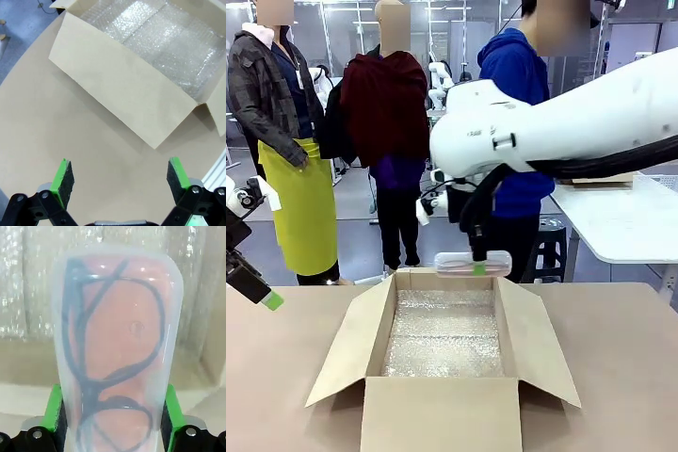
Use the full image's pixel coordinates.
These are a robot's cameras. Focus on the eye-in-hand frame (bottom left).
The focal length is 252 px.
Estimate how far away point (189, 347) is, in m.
0.32
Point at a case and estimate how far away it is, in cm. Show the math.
Location: (116, 365)
Edge pixels: (56, 358), (170, 372)
Size in pixels = sqrt((170 - 56)^2 + (372 - 358)^2) = 115 px
Physical size ≈ 5.8 cm
Depth = focal length * physical size / size in pixels = 252 * 5.8 / 115 = 12.7 cm
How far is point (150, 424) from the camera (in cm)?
13.6
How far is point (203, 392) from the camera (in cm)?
26.0
